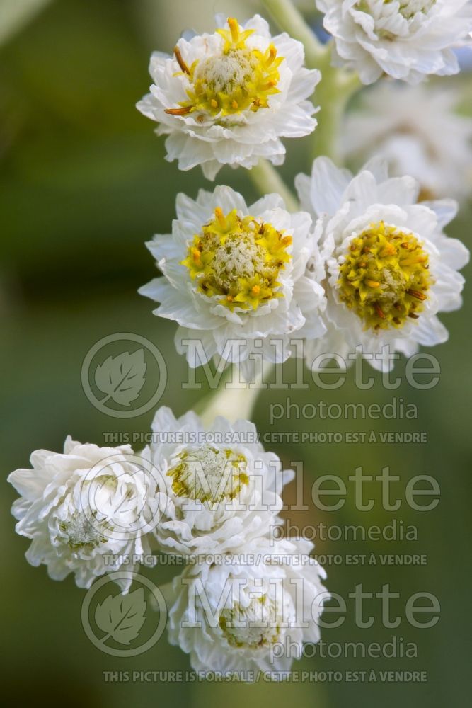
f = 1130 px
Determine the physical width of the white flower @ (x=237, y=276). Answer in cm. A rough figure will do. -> Approximately 1 cm.
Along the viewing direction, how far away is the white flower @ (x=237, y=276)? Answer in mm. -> 62 mm.
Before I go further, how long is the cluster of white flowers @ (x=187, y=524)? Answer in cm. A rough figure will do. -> Roughly 2 cm at its longest.
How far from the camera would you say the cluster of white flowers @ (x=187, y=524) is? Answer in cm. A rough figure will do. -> About 6 cm.
